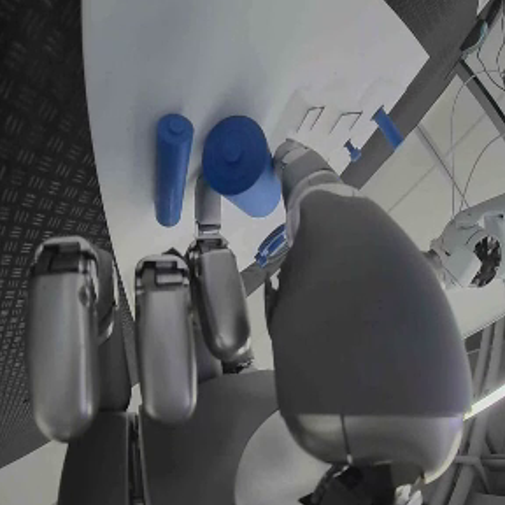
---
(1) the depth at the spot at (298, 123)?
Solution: approx. 5.2 inches
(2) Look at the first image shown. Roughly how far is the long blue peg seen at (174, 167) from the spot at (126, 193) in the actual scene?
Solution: approx. 1.2 inches
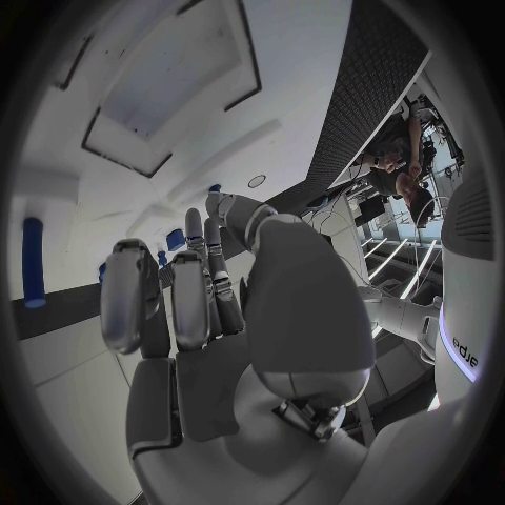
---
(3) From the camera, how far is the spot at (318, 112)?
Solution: approx. 3.6 inches
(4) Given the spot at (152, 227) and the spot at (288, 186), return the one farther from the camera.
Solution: the spot at (288, 186)
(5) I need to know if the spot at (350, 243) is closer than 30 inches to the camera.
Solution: no
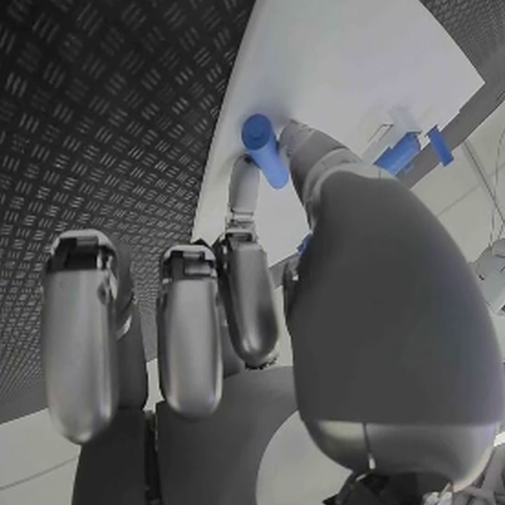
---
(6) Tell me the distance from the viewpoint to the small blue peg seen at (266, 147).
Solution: approx. 3.9 inches
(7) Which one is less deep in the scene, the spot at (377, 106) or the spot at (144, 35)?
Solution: the spot at (144, 35)
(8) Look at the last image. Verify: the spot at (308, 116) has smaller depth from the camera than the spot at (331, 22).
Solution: no
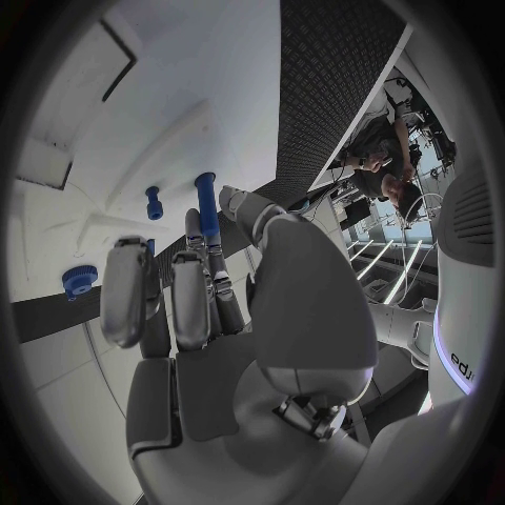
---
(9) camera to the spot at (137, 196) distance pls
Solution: approx. 3.8 inches
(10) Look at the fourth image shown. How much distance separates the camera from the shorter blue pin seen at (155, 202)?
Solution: approx. 3.8 inches
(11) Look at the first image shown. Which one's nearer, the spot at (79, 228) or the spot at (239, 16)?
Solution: the spot at (239, 16)
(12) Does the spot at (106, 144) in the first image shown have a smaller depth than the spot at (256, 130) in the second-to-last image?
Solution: yes
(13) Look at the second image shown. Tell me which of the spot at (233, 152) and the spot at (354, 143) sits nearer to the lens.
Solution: the spot at (233, 152)
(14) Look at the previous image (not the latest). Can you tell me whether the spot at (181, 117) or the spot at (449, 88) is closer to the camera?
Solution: the spot at (181, 117)
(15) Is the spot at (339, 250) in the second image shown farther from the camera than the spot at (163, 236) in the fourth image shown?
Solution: yes
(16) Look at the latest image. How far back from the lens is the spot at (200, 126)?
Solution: approx. 3.1 inches
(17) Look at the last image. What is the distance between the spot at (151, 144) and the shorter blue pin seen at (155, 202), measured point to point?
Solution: approx. 1.6 inches
